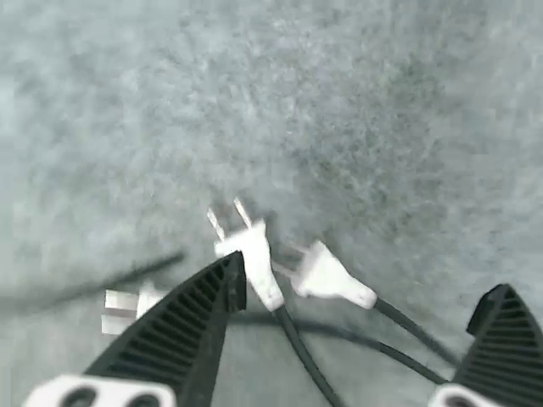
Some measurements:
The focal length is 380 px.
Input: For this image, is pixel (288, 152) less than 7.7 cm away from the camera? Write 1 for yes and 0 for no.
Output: 0
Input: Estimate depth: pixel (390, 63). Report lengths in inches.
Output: 7 in
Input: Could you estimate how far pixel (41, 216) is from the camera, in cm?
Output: 17 cm
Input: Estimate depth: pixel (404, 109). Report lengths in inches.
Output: 7 in
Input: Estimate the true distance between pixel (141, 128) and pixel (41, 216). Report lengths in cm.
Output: 6 cm
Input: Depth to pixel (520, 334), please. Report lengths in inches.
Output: 4 in
